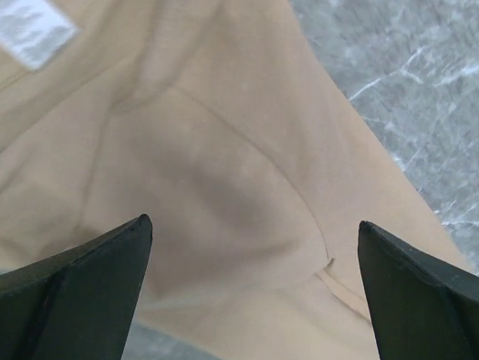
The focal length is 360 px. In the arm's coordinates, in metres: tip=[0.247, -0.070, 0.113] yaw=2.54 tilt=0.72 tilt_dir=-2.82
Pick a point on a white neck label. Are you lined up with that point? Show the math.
White neck label: at (23, 20)
Spot straight below the gripper: (186, 166)
Offset right in the picture ≈ -0.076 m
Offset up in the picture ≈ 0.085 m
Picture right, in the arm's axes = (cos(yaw), sin(yaw)) = (cos(2.54), sin(2.54)) = (-0.824, 0.566)
Picture up, in the arm's axes = (-sin(yaw), cos(yaw)) = (-0.566, -0.824)
Move = offset right × picture right + offset up × picture up = -0.076 × (-0.824, 0.566) + 0.085 × (-0.566, -0.824) = (0.015, -0.113) m
Target = tip + move = (0.247, -0.070) + (0.015, -0.113) = (0.262, -0.183) m
Length of the move = √(0.015² + (-0.113)²) = 0.114 m
Lined up (within 0.02 m)? 0.114 ≥ 0.02, so no
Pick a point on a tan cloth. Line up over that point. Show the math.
Tan cloth: at (191, 111)
Spot straight below the gripper: (186, 166)
Offset right in the picture ≈ 0.005 m
Offset up in the picture ≈ 0.035 m
Picture right, in the arm's axes = (cos(yaw), sin(yaw)) = (cos(2.54), sin(2.54)) = (-0.824, 0.566)
Picture up, in the arm's axes = (-sin(yaw), cos(yaw)) = (-0.566, -0.824)
Move = offset right × picture right + offset up × picture up = 0.005 × (-0.824, 0.566) + 0.035 × (-0.566, -0.824) = (-0.024, -0.026) m
Target = tip + move = (0.247, -0.070) + (-0.024, -0.026) = (0.223, -0.096) m
Length of the move = √((-0.024)² + (-0.026)²) = 0.035 m
Lined up already (within 0.02 m)? 0.035 ≥ 0.02, so no
